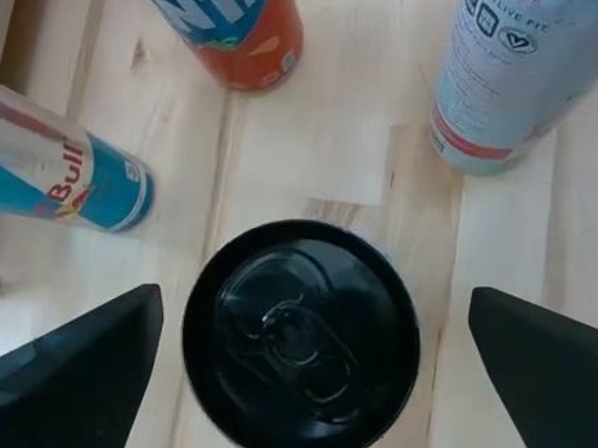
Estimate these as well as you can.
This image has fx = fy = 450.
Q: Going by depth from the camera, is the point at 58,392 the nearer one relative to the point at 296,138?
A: Yes
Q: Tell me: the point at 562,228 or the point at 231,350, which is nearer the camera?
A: point at 231,350
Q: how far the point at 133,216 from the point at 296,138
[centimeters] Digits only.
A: 10.9
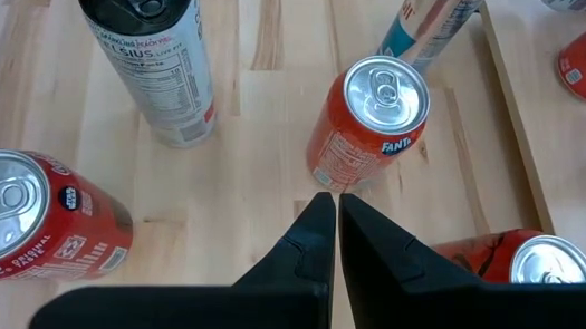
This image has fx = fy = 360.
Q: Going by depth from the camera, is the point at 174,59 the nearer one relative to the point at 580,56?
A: Yes
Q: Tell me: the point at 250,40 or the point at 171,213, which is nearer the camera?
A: point at 171,213
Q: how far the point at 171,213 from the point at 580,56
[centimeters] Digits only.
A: 37.7
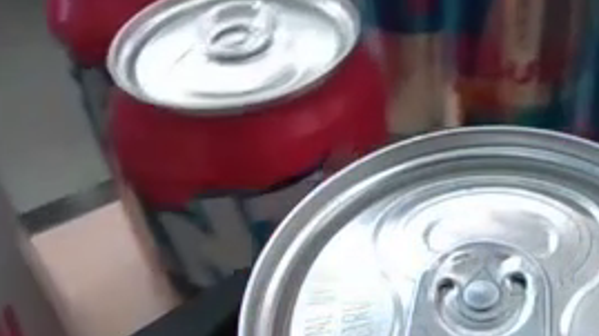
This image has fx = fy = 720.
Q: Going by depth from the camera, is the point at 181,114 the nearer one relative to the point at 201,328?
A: No
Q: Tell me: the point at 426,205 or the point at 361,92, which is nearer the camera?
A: point at 426,205
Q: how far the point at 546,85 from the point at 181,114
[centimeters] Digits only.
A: 11.8
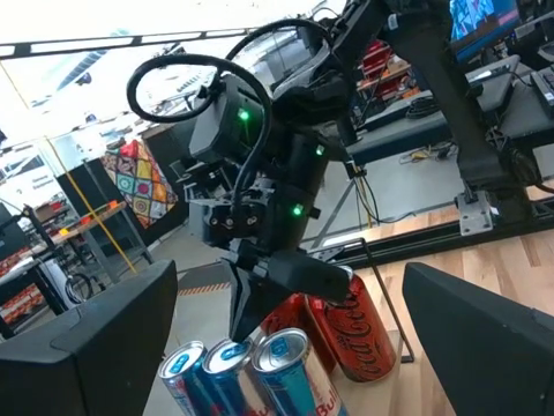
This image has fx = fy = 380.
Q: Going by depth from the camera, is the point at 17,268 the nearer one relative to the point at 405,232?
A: No
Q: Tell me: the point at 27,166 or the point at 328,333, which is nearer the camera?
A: point at 328,333
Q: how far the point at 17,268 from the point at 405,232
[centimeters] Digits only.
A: 309.1
